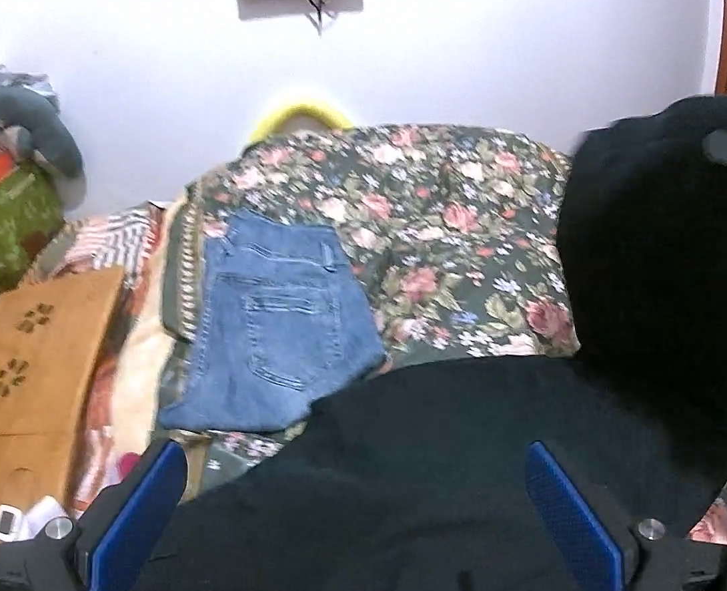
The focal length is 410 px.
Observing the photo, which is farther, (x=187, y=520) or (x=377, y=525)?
(x=187, y=520)

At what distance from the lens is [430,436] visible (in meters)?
0.259

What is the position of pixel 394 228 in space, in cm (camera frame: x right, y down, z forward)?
(4.9, -10.6, 64.6)

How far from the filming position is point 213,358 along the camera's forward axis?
0.434 m

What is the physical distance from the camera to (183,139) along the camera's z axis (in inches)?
52.11

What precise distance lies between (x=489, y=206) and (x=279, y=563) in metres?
0.575

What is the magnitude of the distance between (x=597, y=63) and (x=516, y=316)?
1701mm

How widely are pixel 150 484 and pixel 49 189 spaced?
5.423ft

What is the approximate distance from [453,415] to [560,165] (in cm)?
59.7

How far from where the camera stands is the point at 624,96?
4.890 ft

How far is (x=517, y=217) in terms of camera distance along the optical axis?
595 mm

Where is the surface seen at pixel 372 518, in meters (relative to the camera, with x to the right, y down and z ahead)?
(0.006, 0.129, 0.213)

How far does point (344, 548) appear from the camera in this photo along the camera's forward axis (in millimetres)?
199

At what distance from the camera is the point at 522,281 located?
0.422 m

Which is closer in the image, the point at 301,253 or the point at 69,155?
the point at 301,253

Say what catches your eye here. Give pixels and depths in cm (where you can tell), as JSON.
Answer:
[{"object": "flowered bedspread", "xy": [421, 242]}, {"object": "black pants", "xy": [453, 483], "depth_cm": 22.4}, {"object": "wooden board", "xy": [27, 375], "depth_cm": 43.6}]

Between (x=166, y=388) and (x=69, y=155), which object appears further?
(x=69, y=155)

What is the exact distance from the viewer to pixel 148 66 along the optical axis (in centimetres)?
111.9
